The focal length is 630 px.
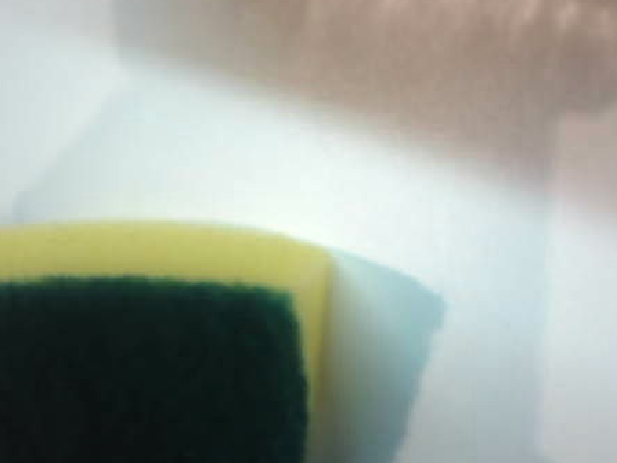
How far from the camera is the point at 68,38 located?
11.2cm

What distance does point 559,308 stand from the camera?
7.2 cm

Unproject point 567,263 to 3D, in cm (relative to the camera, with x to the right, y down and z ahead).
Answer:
(2.9, 0.4, 7.1)

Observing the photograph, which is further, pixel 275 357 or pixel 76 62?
pixel 76 62

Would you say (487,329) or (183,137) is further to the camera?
(183,137)

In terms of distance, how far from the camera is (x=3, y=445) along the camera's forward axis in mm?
103

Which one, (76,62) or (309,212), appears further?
(76,62)

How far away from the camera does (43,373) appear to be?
98 millimetres

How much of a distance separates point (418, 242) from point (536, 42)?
0.087 feet

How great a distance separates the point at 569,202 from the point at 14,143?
0.328 ft

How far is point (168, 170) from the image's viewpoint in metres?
0.10

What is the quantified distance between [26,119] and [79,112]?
14 mm

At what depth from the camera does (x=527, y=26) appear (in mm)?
71

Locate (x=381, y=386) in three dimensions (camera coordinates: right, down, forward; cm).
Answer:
(1.0, 2.1, 8.4)

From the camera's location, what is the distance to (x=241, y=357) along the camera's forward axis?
0.278 feet

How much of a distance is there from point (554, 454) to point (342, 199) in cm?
4.0

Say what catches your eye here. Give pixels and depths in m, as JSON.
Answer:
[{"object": "sponge", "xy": [86, 369], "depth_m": 0.095}]

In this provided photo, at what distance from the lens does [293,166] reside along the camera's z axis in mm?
89
